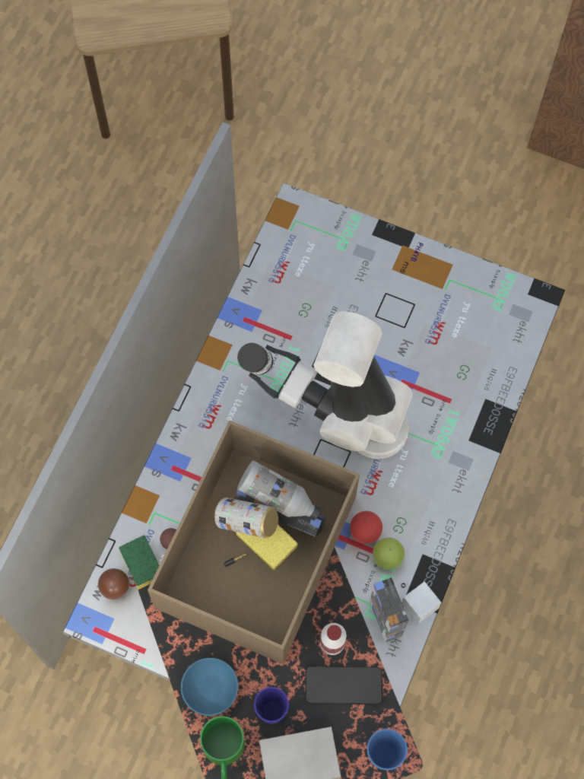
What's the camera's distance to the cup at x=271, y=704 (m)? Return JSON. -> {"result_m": 2.90}
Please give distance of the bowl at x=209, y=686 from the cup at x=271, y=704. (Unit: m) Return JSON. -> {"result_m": 0.14}
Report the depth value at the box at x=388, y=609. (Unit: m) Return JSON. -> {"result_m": 2.81}
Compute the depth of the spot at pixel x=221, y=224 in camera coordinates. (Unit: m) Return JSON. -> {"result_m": 3.53}
